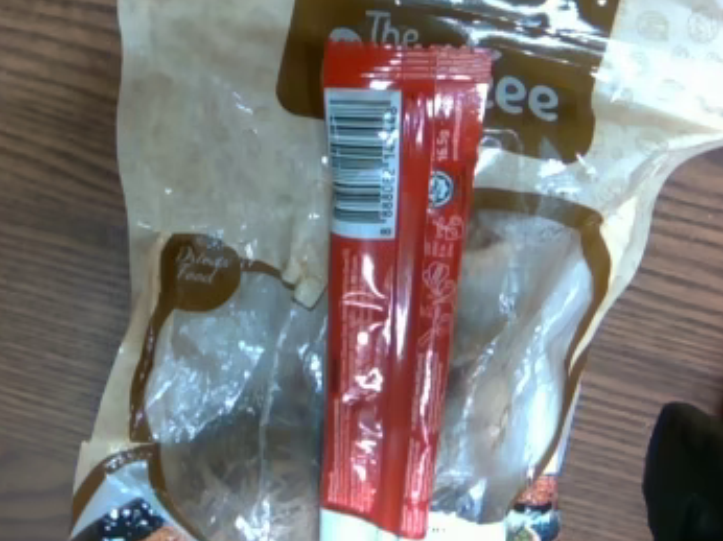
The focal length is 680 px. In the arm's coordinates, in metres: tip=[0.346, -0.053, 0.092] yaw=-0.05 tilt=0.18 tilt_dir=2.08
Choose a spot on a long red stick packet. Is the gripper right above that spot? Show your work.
Long red stick packet: pixel (389, 306)
Spot straight below the gripper: (301, 255)
Gap right in the picture ≈ 0.020 m
Gap up in the picture ≈ -0.008 m
Picture right, in the arm's axes = (cos(yaw), sin(yaw)) = (cos(-0.05), sin(-0.05)) = (0.999, -0.050)
Picture up, in the arm's axes = (-sin(yaw), cos(yaw)) = (0.050, 0.999)
Move = gap right · picture right + gap up · picture up = 0.020 · (0.999, -0.050) + (-0.008) · (0.050, 0.999) = (0.020, -0.009) m
New position = tip + move = (0.346, -0.053) + (0.020, -0.009) = (0.366, -0.062) m
Length of the move = √(0.020² + (-0.009)²) = 0.022 m
Lined up (within 0.02 m)? 0.022 ≥ 0.02, so no
